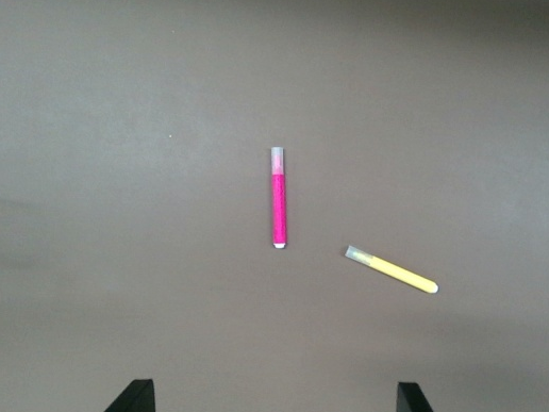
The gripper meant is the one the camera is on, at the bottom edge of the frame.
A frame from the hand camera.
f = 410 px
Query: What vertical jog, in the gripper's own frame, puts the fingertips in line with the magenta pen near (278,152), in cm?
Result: up by 13.3 cm
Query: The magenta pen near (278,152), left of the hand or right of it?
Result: left
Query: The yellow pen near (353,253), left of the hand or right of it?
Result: right
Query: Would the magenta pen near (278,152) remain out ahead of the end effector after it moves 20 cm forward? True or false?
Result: true
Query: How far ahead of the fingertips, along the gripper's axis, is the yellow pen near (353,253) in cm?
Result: about 39.7 cm
